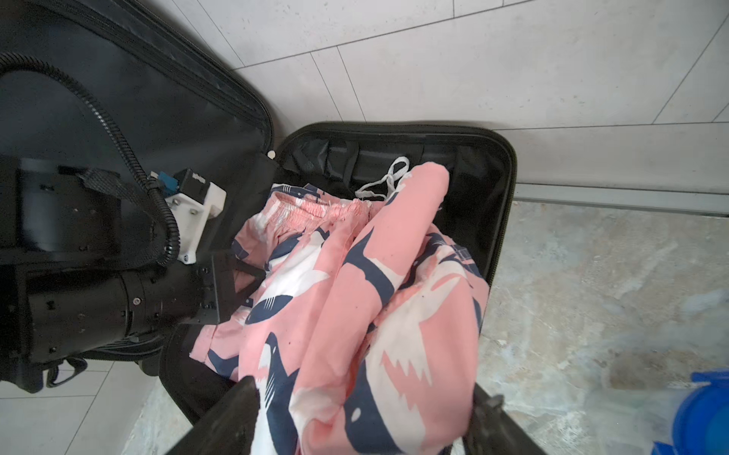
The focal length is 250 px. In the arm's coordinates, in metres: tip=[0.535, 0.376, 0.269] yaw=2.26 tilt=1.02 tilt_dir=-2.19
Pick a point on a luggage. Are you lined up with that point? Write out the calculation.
Luggage: pixel (193, 119)
Spot straight below the gripper: (431, 393)
Gap right in the picture: about -0.246 m
Gap up in the picture: about 0.315 m
Picture right, in the arm's axes = (cos(yaw), sin(yaw)) = (cos(2.26), sin(2.26)) = (-0.636, 0.772)
Picture up, in the arm's axes = (-sin(yaw), cos(yaw)) = (-0.772, -0.636)
Move = gap right * picture right + gap up * picture up = -0.246 * (-0.636, 0.772) + 0.315 * (-0.772, -0.636) = (-0.087, -0.390) m
Goal = tip + move = (0.535, 0.376) + (-0.087, -0.390) = (0.448, -0.014) m
Length of the move = sqrt((-0.087)^2 + (-0.390)^2) = 0.400 m
Lined up (within 0.02 m)? 0.400 >= 0.02, so no
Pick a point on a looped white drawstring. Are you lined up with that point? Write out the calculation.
Looped white drawstring: pixel (391, 177)
Spot straight below the gripper: (431, 393)
Gap right in the picture: about -0.002 m
Gap up in the picture: about 0.221 m
Picture right, in the arm's axes = (cos(yaw), sin(yaw)) = (cos(2.26), sin(2.26)) = (-0.636, 0.772)
Picture up, in the arm's axes = (-sin(yaw), cos(yaw)) = (-0.772, -0.636)
Move = gap right * picture right + gap up * picture up = -0.002 * (-0.636, 0.772) + 0.221 * (-0.772, -0.636) = (-0.169, -0.142) m
Goal = tip + move = (0.535, 0.376) + (-0.169, -0.142) = (0.366, 0.234) m
Length of the move = sqrt((-0.169)^2 + (-0.142)^2) = 0.221 m
Lined up (within 0.02 m)? 0.221 >= 0.02, so no
